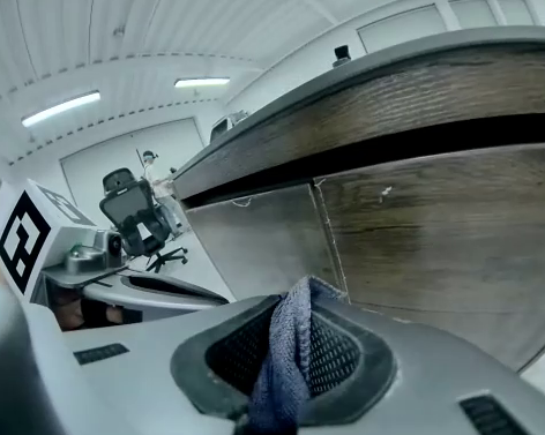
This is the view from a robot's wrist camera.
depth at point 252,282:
40.2 cm
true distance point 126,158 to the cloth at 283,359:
484.8 cm
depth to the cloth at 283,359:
6.4 cm
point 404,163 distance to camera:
12.2 cm
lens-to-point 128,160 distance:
332.4 cm
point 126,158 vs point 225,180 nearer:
point 225,180
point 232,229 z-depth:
33.4 cm
